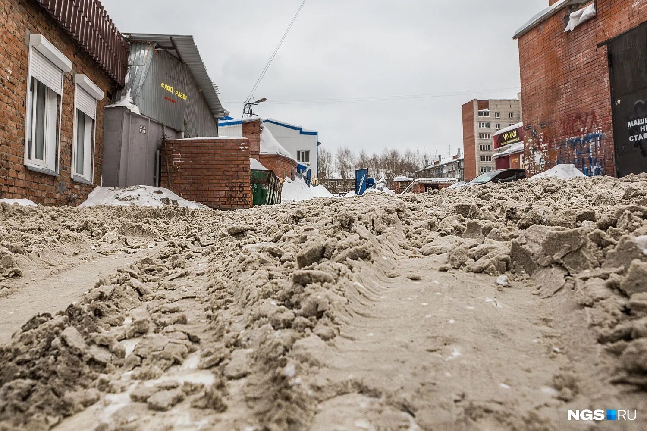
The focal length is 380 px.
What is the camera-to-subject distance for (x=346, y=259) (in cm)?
220

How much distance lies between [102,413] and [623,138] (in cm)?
1046

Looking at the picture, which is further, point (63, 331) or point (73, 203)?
point (73, 203)

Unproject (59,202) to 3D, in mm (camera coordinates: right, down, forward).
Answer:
(-4181, -209, 5953)

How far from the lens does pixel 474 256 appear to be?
2.21m

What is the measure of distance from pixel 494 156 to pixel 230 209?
76.8 ft

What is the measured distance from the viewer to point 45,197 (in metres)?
5.60

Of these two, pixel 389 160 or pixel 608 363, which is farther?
pixel 389 160

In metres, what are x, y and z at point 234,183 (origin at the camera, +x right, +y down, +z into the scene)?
(-2.08, -0.75, 8.81)

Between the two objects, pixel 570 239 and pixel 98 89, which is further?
pixel 98 89

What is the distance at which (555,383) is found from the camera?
1128 millimetres

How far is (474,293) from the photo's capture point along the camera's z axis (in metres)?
1.81

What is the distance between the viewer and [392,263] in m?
2.41

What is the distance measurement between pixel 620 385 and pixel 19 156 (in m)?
6.43

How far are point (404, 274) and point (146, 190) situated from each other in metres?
6.53

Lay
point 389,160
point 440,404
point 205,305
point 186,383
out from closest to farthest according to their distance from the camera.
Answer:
point 440,404 < point 186,383 < point 205,305 < point 389,160

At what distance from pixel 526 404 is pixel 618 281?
768 mm

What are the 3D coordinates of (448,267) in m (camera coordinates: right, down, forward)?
(0.72, 0.30, 2.15)

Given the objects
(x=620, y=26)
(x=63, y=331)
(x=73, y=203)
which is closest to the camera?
(x=63, y=331)

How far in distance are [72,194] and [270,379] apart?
6.62 metres

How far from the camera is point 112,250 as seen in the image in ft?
12.9

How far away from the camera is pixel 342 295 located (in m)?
1.81

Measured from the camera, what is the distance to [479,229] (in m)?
2.73
